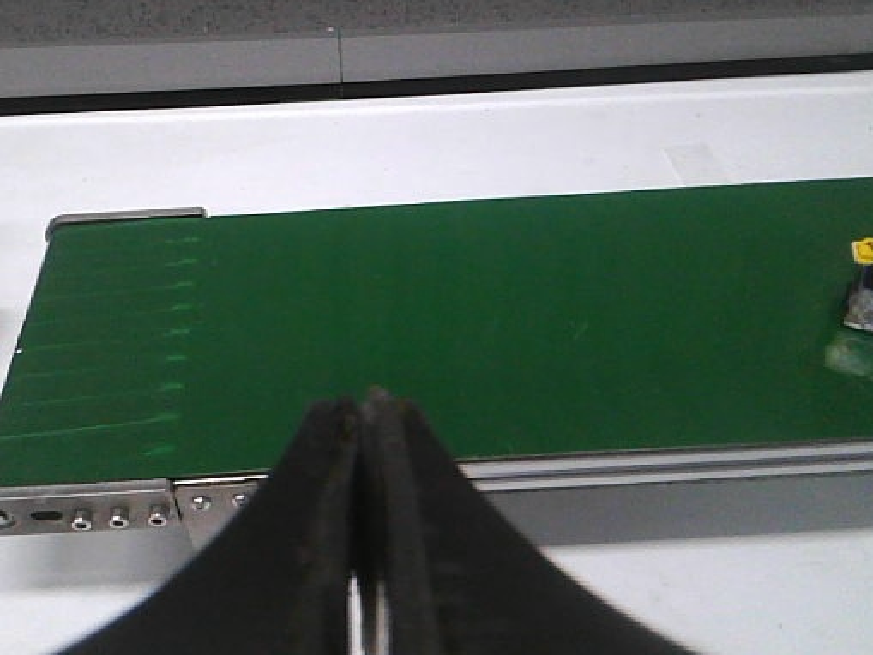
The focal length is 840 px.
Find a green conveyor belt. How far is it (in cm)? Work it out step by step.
Pixel: (628, 318)
Opposite edges: (15, 356), (841, 310)
Apparent size = √((841 - 15)² + (356 - 310)²) = 827 px
Actual size ≈ 35.7 cm
Distance from the camera = focal length × actual size / apparent size = 840 × 35.7 / 827 = 36.3 cm
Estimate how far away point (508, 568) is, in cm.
7.4
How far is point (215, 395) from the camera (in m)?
0.347
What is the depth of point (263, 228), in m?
0.418
